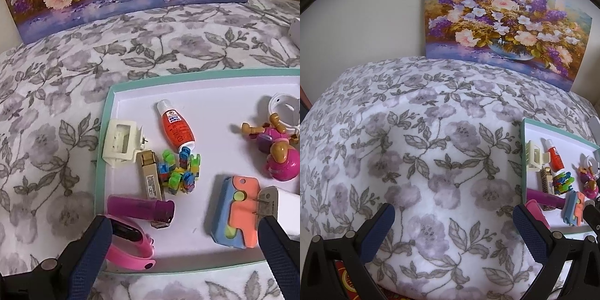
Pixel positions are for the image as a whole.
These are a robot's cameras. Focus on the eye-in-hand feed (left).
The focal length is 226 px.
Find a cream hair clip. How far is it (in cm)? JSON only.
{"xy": [121, 145], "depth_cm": 24.1}
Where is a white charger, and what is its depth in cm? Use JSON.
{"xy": [289, 211], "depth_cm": 18.2}
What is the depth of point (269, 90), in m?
0.29
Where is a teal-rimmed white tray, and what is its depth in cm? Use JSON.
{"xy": [107, 105], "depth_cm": 26.9}
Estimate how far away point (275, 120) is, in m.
0.23
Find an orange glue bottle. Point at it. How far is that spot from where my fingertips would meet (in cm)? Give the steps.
Where the fingertips would meet: at (185, 221), depth ≈ 12.9 cm
Orange glue bottle: at (176, 129), depth ≈ 24.8 cm
Forward = object depth - fingertip depth = 24.8 - 12.9 = 11.9 cm
Right of the fingertips ≈ -0.9 cm
Down from the fingertips ≈ -6.9 cm
Total distance = √(forward² + right² + down²) = √(11.9² + (-0.9)² + (-6.9)²) = 13.8 cm
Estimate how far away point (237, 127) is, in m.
0.27
